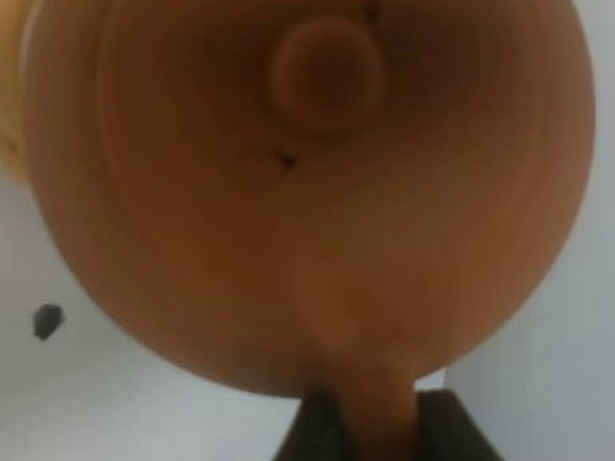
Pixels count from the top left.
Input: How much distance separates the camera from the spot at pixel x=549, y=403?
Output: 48.3 centimetres.
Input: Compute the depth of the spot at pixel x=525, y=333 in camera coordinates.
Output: 48.4 centimetres.
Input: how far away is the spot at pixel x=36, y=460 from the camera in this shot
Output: 24.1 centimetres.
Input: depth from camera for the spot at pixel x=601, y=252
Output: 44.8 centimetres.
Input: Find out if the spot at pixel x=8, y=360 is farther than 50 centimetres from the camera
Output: Nope.
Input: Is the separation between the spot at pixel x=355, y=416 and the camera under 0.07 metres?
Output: Nope.
